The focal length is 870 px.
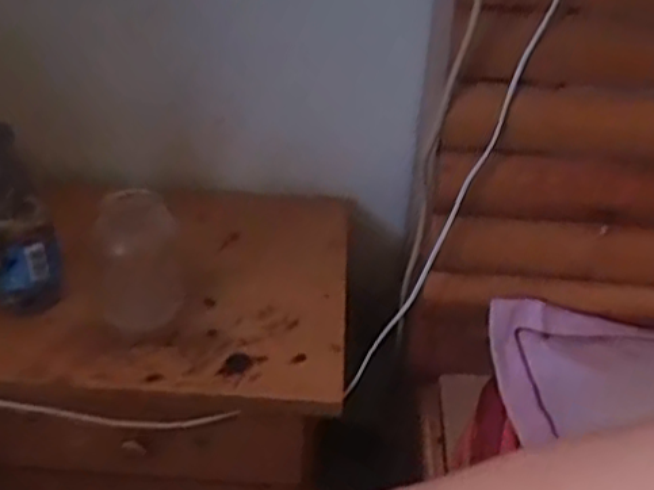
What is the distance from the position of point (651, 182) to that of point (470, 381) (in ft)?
1.04

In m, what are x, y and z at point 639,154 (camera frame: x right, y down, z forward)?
(0.230, -0.066, 0.649)

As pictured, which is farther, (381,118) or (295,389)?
(381,118)

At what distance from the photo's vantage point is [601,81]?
0.64 m

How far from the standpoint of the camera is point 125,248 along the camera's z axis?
77.6 centimetres

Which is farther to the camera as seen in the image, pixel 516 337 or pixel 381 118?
pixel 381 118

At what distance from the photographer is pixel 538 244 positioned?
0.79m

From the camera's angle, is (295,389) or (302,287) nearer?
(295,389)

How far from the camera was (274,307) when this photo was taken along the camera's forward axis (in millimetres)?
877

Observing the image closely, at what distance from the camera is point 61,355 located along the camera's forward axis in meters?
0.77

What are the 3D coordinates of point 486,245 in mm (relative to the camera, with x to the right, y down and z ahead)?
(149, 1, 816)

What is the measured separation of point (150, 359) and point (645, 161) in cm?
45.2

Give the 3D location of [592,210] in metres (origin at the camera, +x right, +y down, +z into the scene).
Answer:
(0.219, -0.028, 0.726)

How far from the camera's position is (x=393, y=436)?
100.1cm

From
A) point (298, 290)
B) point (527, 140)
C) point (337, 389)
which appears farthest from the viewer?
point (298, 290)

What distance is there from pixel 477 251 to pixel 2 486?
1.639 feet

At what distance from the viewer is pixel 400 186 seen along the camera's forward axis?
95.3 cm

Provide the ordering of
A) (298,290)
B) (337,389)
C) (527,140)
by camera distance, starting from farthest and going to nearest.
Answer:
(298,290), (337,389), (527,140)

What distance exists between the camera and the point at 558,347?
0.81 metres

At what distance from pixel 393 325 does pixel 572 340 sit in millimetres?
173

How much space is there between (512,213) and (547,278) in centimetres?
9.3

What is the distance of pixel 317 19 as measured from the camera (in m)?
0.90

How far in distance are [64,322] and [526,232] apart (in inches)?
16.59
